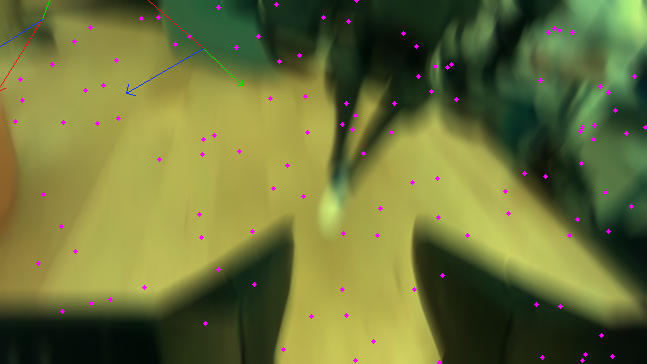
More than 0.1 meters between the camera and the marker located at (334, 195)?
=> yes
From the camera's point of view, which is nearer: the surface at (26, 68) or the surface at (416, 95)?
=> surface at (416, 95)
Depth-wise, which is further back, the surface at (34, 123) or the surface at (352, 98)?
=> surface at (34, 123)
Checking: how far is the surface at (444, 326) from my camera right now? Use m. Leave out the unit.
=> 0.083
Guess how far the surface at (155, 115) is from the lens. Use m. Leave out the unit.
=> 0.367
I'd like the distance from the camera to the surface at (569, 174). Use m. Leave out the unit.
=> 0.388
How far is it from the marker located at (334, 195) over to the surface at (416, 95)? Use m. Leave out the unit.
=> 0.092
